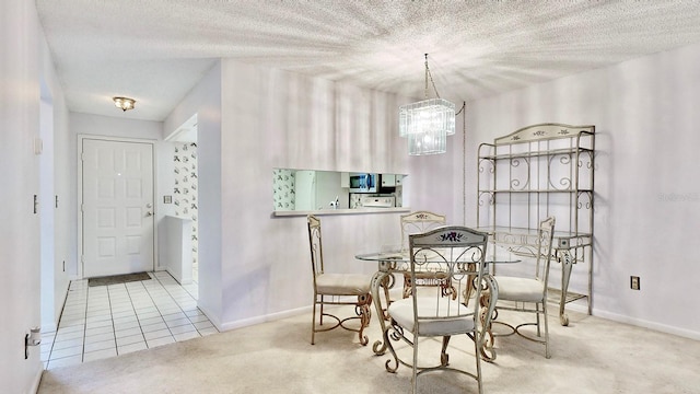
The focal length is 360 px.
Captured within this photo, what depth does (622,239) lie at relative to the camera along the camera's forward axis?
3262 millimetres

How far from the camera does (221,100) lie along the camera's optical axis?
3.09 metres

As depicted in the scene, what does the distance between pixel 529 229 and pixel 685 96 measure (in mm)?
1708

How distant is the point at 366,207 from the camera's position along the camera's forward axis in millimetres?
4148

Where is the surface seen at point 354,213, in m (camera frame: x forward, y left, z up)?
(3.92, -0.05, -0.19)

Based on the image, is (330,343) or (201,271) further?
(201,271)

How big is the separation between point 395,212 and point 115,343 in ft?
9.79

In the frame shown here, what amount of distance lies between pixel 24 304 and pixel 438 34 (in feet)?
10.1

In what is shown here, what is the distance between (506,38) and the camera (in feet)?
8.93

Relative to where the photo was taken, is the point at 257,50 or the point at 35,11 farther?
the point at 257,50

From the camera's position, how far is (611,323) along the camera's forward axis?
3.19 metres

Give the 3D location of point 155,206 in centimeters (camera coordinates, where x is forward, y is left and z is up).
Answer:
(553, 301, -14)

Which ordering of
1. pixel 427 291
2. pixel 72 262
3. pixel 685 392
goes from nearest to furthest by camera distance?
pixel 685 392
pixel 427 291
pixel 72 262

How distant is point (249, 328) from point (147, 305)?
4.71 ft

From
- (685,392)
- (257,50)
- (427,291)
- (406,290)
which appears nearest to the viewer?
(685,392)

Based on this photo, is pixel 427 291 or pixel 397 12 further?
pixel 427 291

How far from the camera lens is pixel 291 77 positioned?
3.47 metres

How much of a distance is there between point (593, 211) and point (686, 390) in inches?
68.2

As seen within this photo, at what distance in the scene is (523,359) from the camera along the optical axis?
2.47m

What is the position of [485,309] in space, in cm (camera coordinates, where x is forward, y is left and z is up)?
(267, -101, -84)

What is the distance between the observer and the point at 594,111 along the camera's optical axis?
11.3ft

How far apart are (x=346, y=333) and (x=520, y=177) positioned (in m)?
2.66

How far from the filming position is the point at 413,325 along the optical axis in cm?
201
